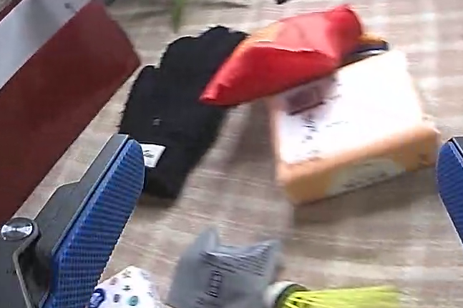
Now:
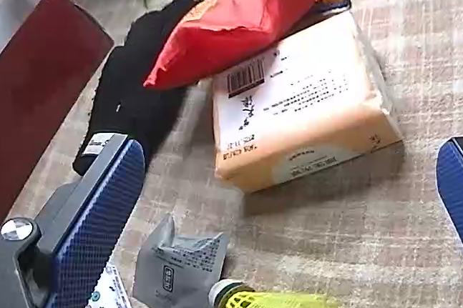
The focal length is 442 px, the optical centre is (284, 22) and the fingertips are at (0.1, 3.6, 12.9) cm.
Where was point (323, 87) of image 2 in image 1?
[380, 110]
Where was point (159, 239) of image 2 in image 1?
[205, 246]
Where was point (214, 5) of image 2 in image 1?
[282, 31]
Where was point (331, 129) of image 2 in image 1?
[388, 146]
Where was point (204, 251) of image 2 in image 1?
[256, 257]
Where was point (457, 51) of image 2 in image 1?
out of view
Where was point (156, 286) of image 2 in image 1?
[198, 292]
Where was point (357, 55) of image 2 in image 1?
[411, 85]
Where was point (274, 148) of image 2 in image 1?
[336, 161]
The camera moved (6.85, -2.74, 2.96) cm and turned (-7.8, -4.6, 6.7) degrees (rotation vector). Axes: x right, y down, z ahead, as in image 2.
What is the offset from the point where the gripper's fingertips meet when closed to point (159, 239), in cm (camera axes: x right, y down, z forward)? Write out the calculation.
In image 1: (205, 246)
Lens distortion: too large to triangulate
Depth by eye ~ 26.8 cm
Right of the camera ~ -8.6 cm
Down from the camera ~ 14.9 cm
Offset = (right, down, depth) - fingertips = (-8.6, 14.9, 26.8) - (0.1, 3.6, 12.9) = (-8.7, 11.3, 13.9) cm
Between the fingers? no
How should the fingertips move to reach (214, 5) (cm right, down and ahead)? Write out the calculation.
In image 1: (282, 31)
Lens distortion: small
Corrected for the turn = (282, 31) rotated by (7.8, 4.6, -6.7) degrees = (315, -31)
Shift in x = 315 - 214 = 101 px
Pixels from centre = 315 - 284 = 31 px
Depth = (focal length * move right - pixels from centre * move ahead) / shift = (442 * 6.85 - 31 * 2.96) / 101 = (3027.7 - 91.76) / 101 = 2935.94 / 101 = 29.1 cm
Right of the camera = (x - centre x) * depth / focal length = (214 - 284) * 29.1 / 442 = -4.6 cm
Down from the camera = (y - centre y) * depth / focal length = (5 - 22) * 29.1 / 442 = -1.1 cm
Offset = (right, down, depth) - fingertips = (-4.6, -1.1, 29.1) - (0.1, 3.6, 12.9) = (-4.7, -4.7, 16.2) cm
Between the fingers? no
